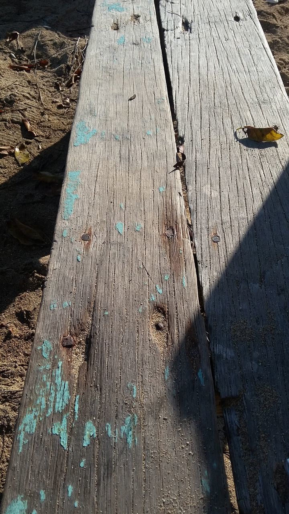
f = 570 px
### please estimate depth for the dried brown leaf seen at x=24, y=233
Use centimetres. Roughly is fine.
It's 108 centimetres away.

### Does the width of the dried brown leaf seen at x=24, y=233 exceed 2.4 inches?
no

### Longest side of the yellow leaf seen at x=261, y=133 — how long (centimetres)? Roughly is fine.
Somewhere around 6 centimetres.

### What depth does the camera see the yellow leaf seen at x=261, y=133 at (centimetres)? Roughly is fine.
Roughly 73 centimetres.

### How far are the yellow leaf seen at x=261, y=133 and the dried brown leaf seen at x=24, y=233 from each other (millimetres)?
About 531 millimetres apart.

